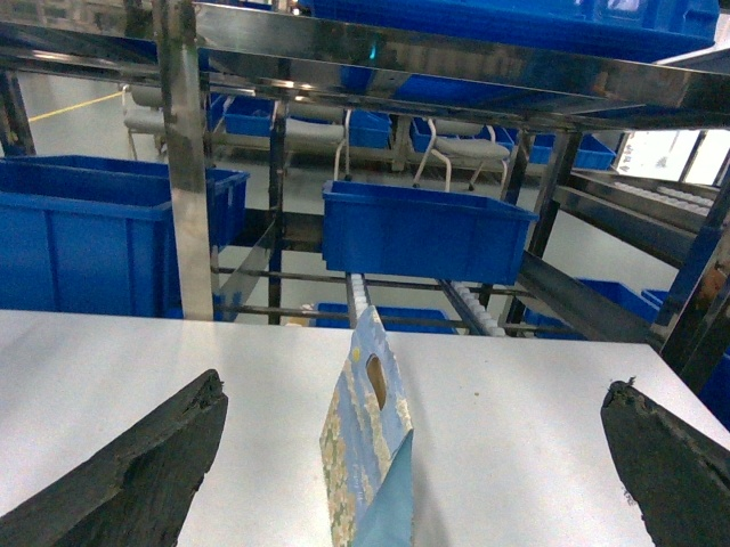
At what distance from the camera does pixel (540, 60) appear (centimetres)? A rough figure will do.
It's roughly 44 centimetres from the lens.

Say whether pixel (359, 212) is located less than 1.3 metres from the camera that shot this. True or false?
true

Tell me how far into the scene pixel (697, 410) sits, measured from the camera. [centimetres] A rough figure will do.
About 54 centimetres from the camera.

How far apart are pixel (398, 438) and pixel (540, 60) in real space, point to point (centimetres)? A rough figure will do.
roughly 38 centimetres

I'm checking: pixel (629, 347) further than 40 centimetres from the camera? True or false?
true

